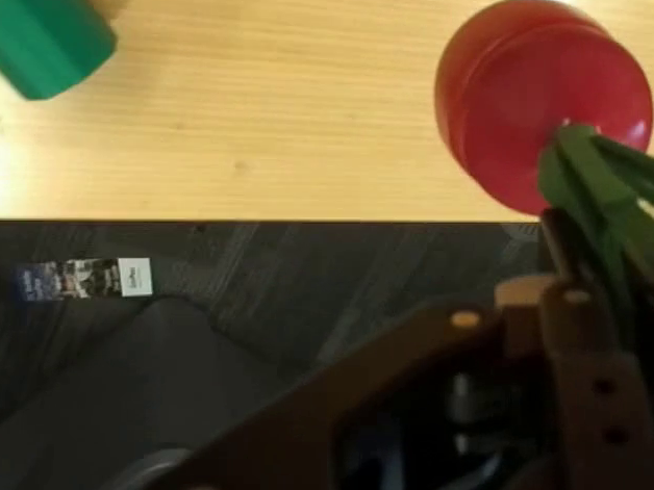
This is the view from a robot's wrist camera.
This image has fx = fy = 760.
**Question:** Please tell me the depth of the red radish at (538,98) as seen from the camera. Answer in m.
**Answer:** about 0.182 meters

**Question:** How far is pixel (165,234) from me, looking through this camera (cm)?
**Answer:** about 138.8 centimeters

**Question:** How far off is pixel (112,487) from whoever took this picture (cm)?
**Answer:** about 111.4 centimeters

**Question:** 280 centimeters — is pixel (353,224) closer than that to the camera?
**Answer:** yep

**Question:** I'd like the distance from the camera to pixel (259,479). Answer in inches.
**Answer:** about 3.5 inches

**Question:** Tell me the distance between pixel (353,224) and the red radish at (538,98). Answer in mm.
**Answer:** about 1244 millimeters

